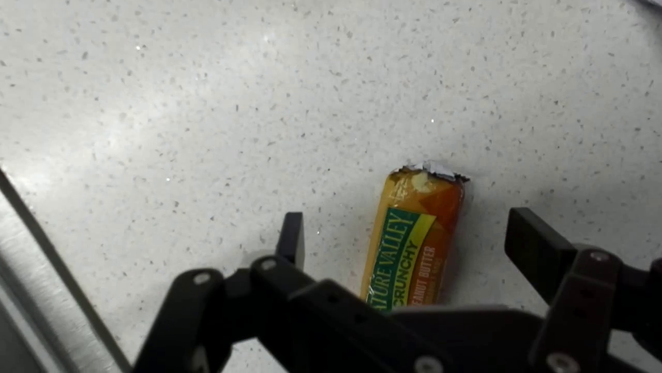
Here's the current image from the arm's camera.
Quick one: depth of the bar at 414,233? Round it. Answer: 0.19 metres
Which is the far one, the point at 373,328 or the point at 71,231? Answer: the point at 71,231
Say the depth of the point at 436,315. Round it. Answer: 0.10 metres
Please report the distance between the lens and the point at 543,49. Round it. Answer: 0.21 metres
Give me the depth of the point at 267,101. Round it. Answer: 0.21 metres
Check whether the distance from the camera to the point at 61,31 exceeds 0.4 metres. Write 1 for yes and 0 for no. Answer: 0
